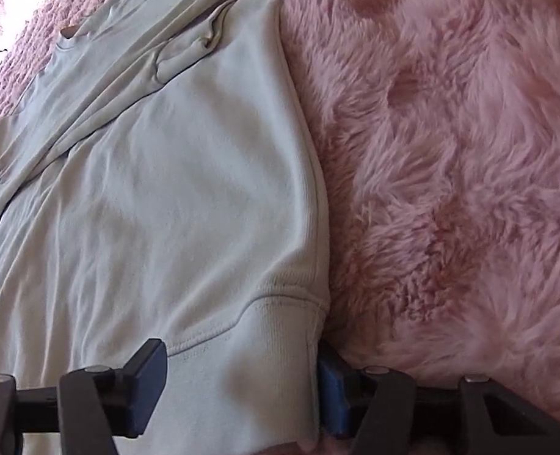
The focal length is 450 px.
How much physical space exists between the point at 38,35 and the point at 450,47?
107.8 cm

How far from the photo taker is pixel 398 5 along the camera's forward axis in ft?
0.611

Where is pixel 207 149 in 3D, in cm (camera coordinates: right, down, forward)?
(-3.6, -3.9, 22.4)

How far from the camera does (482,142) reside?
132 millimetres

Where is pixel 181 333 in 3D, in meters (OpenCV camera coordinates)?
(-0.040, 0.043, 0.179)

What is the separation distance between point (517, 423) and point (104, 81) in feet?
1.367

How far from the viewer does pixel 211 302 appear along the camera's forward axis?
0.577 feet

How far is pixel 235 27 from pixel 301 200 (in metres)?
0.175

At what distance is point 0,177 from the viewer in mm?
475

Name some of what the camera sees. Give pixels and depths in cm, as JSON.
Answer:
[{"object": "pink bedspread", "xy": [504, 126], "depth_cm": 12.7}, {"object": "sweatshirt", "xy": [138, 194], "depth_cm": 24.9}]

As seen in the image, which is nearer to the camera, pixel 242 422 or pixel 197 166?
pixel 242 422

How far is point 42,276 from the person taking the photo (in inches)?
11.37

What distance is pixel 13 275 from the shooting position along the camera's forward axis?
0.302m

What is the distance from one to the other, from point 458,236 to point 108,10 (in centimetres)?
57.8

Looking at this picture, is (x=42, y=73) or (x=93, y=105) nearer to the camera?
(x=93, y=105)

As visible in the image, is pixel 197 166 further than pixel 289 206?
Yes

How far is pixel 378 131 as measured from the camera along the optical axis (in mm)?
164

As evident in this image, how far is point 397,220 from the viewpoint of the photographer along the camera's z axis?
0.472ft
